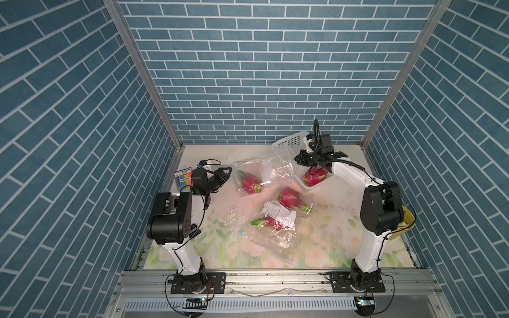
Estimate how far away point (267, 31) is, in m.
0.785
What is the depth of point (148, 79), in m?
0.913
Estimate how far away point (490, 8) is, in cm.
57.8
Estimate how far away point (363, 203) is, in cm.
54.5
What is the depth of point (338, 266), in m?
0.803
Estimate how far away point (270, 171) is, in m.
1.014
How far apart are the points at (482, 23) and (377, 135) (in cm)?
61.5
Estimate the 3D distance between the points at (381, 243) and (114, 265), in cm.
93.1
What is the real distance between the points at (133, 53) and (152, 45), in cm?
8.8
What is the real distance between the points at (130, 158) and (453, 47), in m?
1.301
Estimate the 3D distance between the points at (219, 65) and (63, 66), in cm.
52.7
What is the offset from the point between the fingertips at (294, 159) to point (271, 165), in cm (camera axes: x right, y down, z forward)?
-11.2, 3.4, 7.3
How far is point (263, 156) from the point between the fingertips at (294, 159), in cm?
16.3
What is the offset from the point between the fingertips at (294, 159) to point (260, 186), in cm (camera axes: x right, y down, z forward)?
-16.6, 13.2, -0.8
